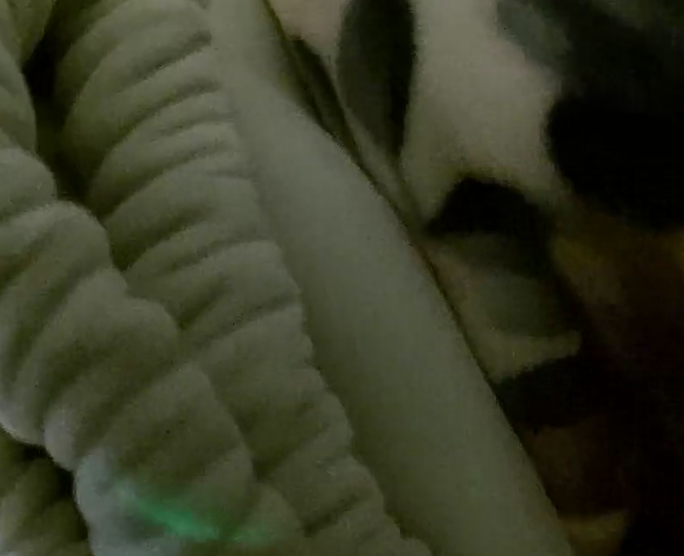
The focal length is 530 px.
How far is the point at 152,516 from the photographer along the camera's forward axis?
0.050 metres

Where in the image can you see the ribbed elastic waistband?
(123, 297)

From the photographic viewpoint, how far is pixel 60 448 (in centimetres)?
5.1

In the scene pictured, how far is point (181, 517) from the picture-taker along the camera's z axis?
0.050 metres

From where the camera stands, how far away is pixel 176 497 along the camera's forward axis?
51 mm

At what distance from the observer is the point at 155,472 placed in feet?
0.167

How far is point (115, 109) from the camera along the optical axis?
74mm

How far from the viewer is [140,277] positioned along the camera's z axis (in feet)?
0.219
